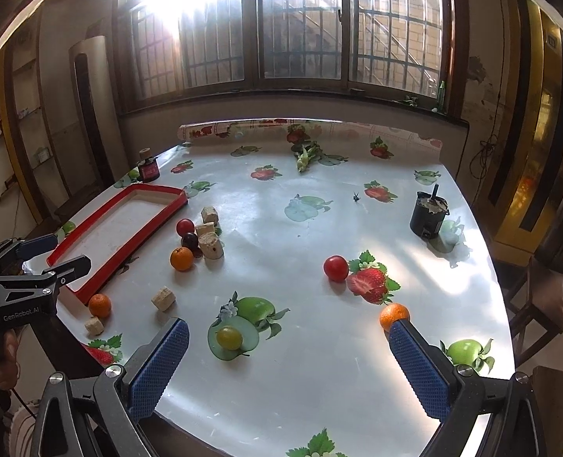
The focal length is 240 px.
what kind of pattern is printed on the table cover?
fruits with green leaves
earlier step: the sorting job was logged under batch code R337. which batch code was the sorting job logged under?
it was logged under batch code R337.
In three-dimensional space, how far apart are the black cup near (428,215) and the point at (92,333)? Give it in centimetres. Return JSON.
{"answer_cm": 52.9}
Give me the range from the camera to the point at (104,194). Give it in centimetres. Return JSON.
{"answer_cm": 52.7}
Check whether the distance from the camera to the point at (192,99) exceeds 200cm. Return JSON.
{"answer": false}
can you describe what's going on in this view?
a table with a shiny printed cover stands in front of a wide window, with small round fruits, pale blocks and a red-rimmed tray spread over it. there's also a dark container on the right and a jar at the back left. black and blue gripper parts show at the bottom and left edges.
